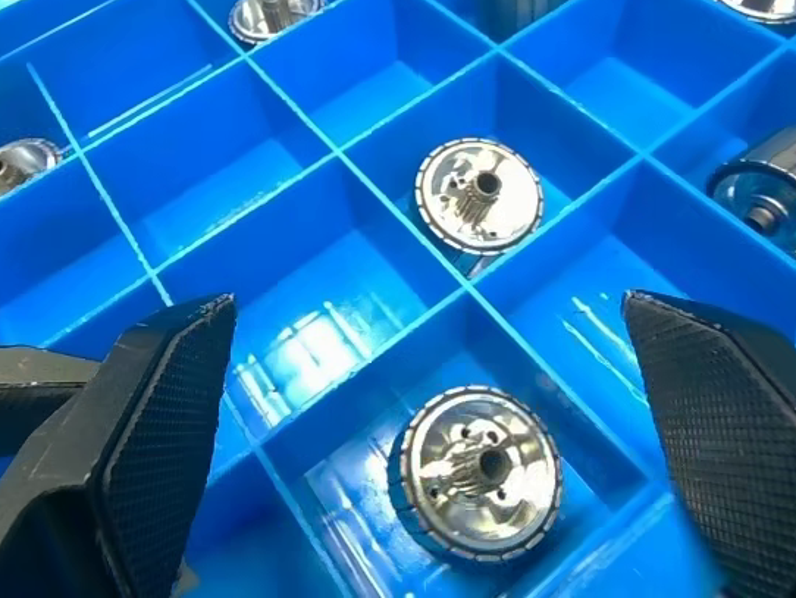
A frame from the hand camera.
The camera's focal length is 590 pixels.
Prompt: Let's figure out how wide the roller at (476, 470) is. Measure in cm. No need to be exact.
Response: Somewhere near 3 cm.

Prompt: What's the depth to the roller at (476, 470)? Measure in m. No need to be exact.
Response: I'd estimate 0.12 m.

